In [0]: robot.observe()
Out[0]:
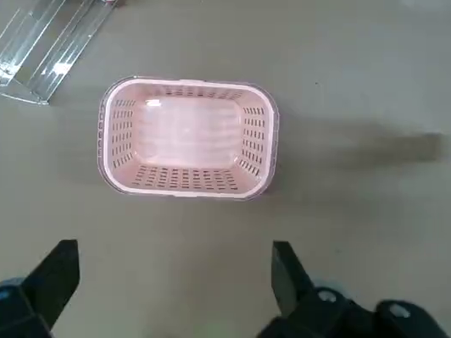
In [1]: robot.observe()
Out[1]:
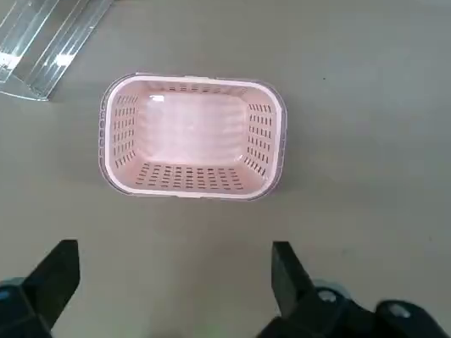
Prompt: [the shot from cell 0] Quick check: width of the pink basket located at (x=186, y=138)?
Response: Approximately 19.9 centimeters.

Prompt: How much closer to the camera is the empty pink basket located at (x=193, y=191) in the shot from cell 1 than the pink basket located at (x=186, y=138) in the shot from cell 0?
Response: 16.8 centimeters.

